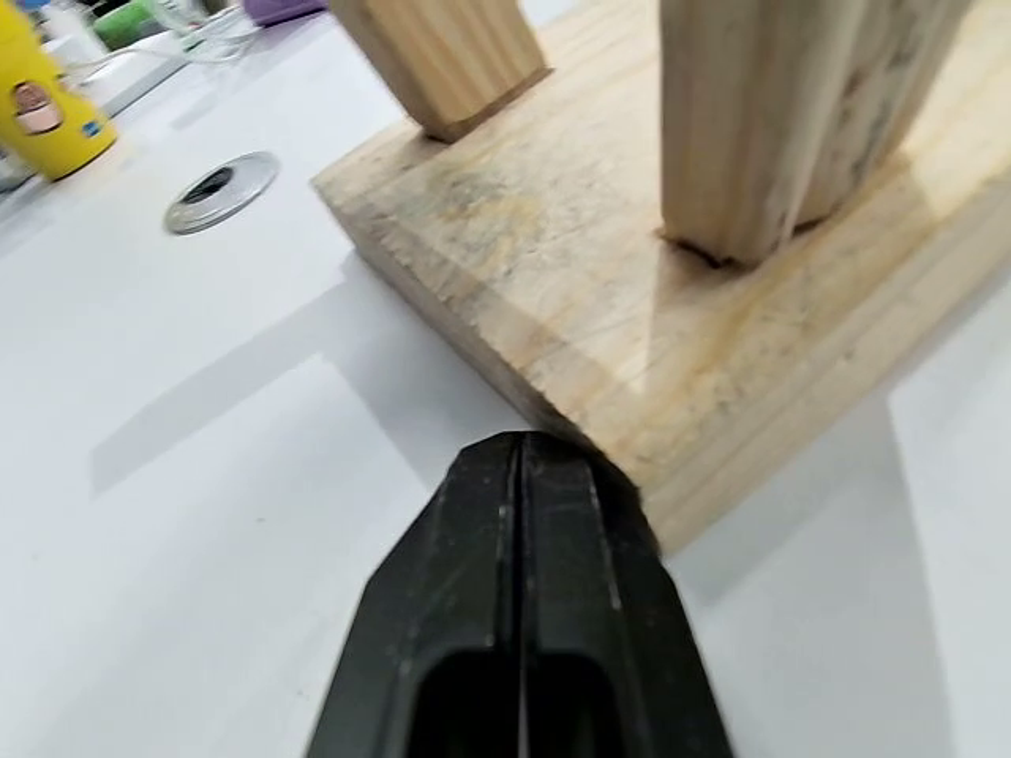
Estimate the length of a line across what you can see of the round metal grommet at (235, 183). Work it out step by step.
Physical span ≈ 6.0 cm
Edge pixels: (167, 229), (274, 158)
Apparent span = √((274 - 167)² + (229 - 158)²) = 128 px
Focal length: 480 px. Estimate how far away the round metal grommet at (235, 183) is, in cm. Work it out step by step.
Depth = focal length × physical span / apparent span = 480 × 6.0 / 128 = 22.5 cm
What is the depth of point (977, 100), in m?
0.078
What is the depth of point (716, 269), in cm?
7.7
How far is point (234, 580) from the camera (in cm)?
10.6
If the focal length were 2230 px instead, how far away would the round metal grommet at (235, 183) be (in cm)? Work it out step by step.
Depth = focal length × physical span / apparent span = 2230 × 6.0 / 128 = 104.5 cm
